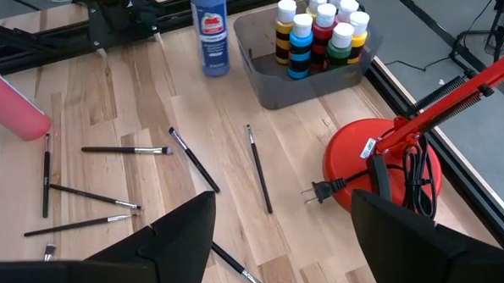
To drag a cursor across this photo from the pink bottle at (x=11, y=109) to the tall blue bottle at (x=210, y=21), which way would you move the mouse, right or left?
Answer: right
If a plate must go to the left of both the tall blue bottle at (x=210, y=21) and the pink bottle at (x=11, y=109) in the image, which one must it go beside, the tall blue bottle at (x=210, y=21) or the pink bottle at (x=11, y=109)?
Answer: the pink bottle
